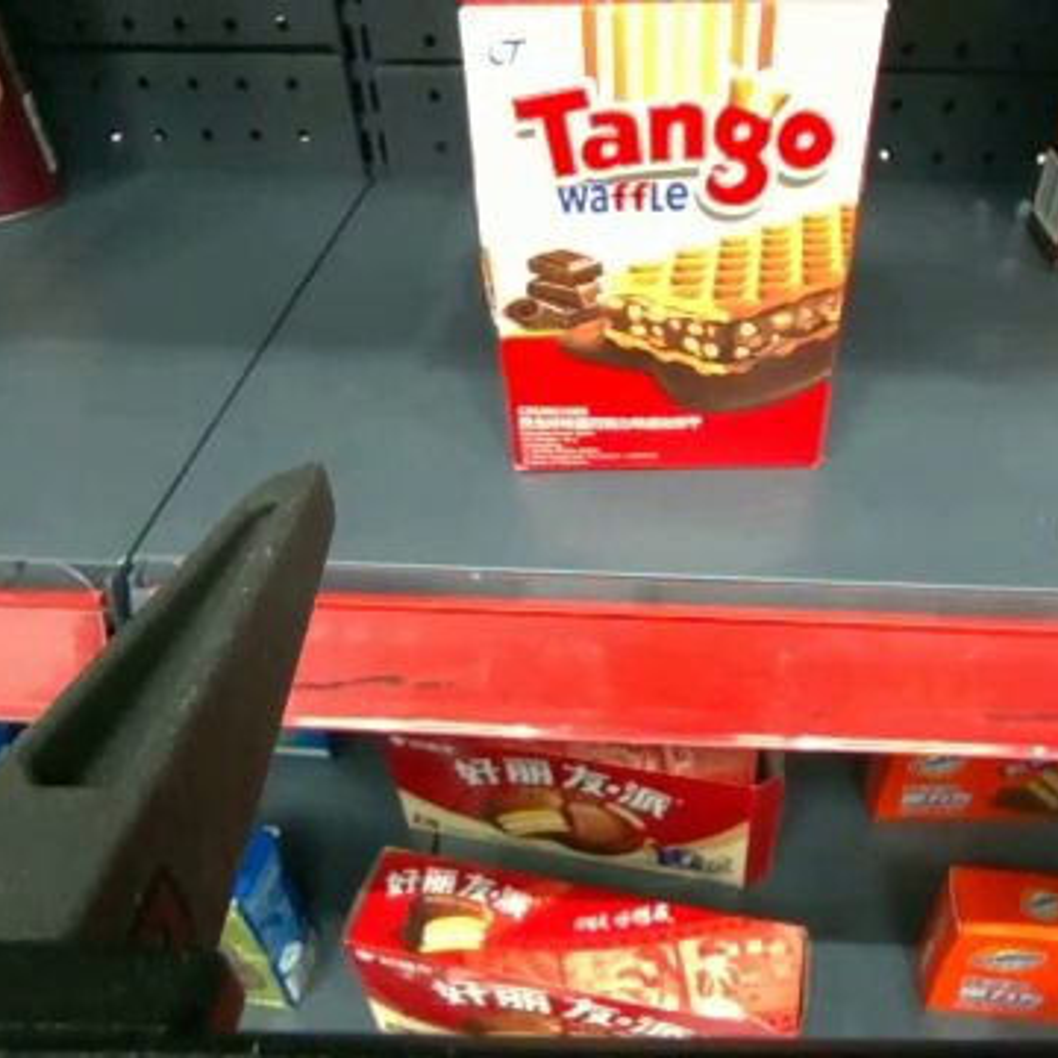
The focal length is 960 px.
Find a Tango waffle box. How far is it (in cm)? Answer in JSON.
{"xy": [674, 236], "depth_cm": 24.2}
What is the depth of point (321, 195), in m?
0.446
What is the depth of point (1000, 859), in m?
0.599
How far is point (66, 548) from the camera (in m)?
0.263
